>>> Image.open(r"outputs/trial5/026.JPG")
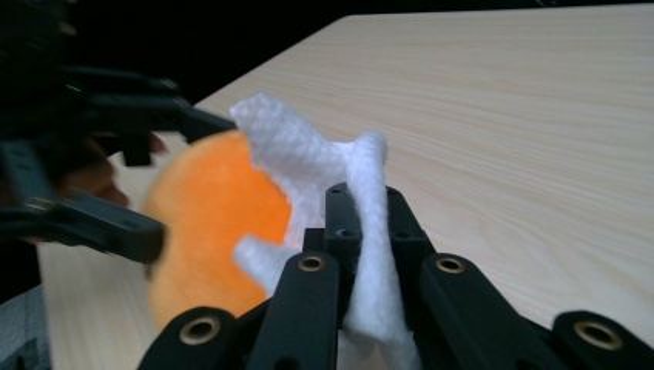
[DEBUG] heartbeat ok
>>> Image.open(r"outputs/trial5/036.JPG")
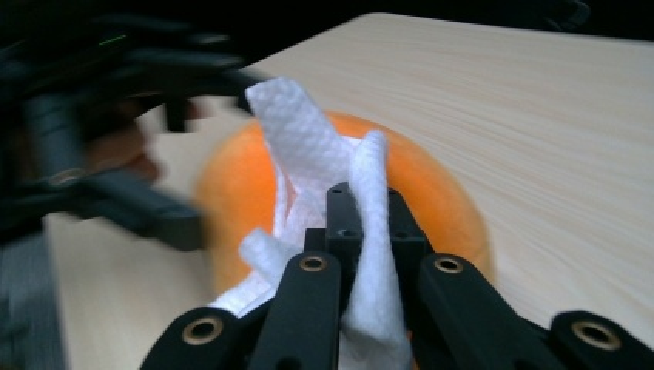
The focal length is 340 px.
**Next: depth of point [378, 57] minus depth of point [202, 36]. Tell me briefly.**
By about 30.2 cm.

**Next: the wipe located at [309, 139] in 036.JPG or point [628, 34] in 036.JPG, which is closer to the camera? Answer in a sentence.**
The wipe located at [309, 139] in 036.JPG is the nearer one.

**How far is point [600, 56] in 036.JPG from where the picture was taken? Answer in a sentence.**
Its depth is about 36.9 cm.

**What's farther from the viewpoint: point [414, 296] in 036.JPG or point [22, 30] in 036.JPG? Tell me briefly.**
Point [22, 30] in 036.JPG.

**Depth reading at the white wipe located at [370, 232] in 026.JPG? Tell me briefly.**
8.0 cm, roughly.

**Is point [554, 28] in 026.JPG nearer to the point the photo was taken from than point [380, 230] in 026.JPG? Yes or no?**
no

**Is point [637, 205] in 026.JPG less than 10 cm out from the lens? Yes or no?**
no

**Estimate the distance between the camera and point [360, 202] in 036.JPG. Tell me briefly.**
8.8 cm or so.

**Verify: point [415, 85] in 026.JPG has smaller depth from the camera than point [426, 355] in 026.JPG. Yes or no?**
no

